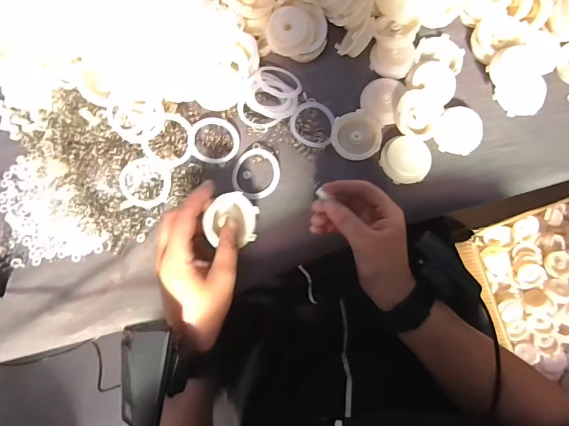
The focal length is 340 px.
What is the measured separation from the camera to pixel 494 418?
281 millimetres

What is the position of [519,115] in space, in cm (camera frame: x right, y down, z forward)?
(27.0, -11.3, 35.3)

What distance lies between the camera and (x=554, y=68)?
1.151ft

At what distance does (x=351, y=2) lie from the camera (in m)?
0.352

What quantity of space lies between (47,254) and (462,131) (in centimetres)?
46.8

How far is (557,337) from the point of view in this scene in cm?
68.6

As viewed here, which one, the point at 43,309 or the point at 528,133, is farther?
the point at 43,309

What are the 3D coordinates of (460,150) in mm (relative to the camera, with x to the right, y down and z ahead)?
(198, -71, 356)

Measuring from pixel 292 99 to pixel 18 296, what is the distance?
0.356 m

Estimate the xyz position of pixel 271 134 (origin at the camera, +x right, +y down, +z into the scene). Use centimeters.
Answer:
(-1.1, -9.1, 39.0)

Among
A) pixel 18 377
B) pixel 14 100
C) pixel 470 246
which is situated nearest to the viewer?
pixel 14 100

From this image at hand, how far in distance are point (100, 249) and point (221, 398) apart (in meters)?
0.232

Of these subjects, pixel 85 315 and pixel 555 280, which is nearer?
pixel 85 315

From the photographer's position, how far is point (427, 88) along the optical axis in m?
0.350

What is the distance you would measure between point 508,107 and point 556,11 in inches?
4.43

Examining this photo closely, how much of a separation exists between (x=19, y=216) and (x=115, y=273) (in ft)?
0.423

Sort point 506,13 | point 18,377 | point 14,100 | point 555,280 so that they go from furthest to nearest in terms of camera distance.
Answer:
point 18,377, point 555,280, point 14,100, point 506,13

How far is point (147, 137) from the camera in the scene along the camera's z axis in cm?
37.9

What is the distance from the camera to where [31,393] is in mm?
1163

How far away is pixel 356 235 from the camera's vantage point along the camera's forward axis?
291 mm

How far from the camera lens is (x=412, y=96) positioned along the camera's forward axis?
0.350 metres

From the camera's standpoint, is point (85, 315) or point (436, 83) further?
point (85, 315)

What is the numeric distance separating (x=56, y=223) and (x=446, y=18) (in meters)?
0.497
